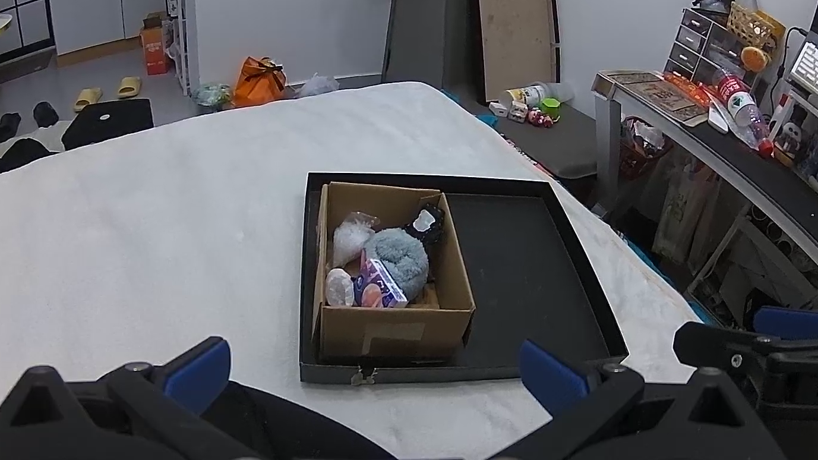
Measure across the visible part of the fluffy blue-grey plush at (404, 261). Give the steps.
True size ≈ 7.8 cm
Edges: (378, 232), (425, 283)
Size in pixels = sqrt((425 - 378)^2 + (283 - 232)^2) = 69 px
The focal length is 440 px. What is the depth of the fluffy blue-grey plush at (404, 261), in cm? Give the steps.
Distance = focal length * true size / size in pixels = 440 * 7.8 / 69 = 49.7 cm
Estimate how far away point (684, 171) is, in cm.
81.8
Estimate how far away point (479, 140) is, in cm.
84.1
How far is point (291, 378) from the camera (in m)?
0.438
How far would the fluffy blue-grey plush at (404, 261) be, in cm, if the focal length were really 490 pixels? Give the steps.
Distance = focal length * true size / size in pixels = 490 * 7.8 / 69 = 55.4 cm
